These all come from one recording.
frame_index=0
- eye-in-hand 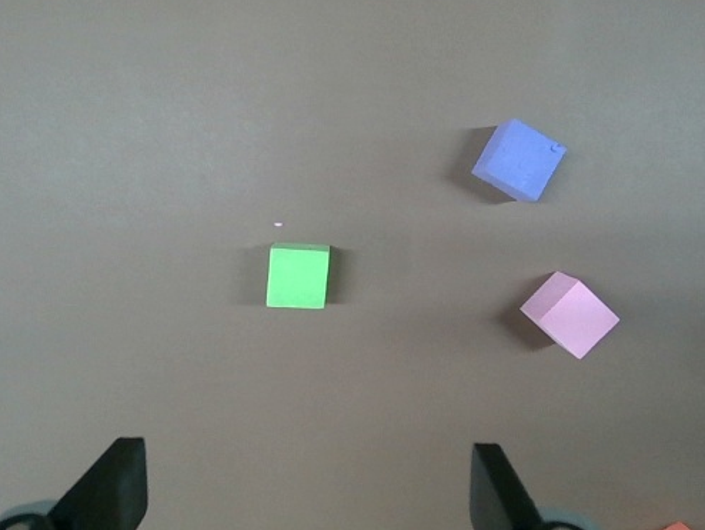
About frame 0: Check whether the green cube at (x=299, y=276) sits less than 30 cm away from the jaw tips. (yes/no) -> No.
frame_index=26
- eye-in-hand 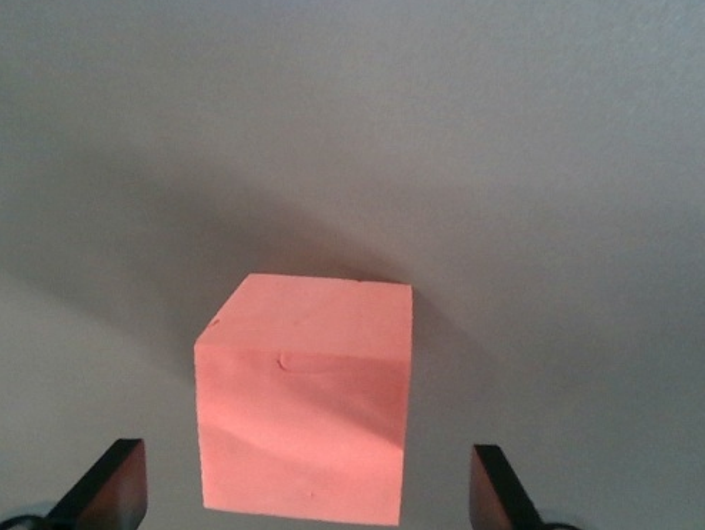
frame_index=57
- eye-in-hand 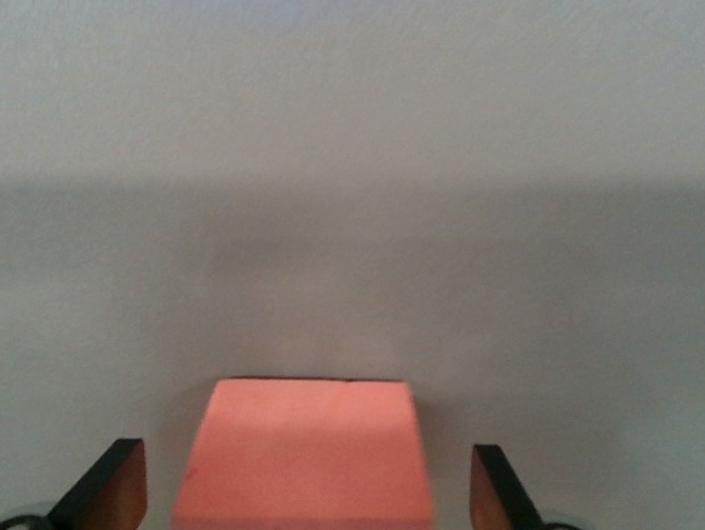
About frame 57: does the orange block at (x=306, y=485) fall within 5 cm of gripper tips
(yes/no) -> Yes.
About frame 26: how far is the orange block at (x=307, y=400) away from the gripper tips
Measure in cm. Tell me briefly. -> Around 2.6 cm, I'd say.
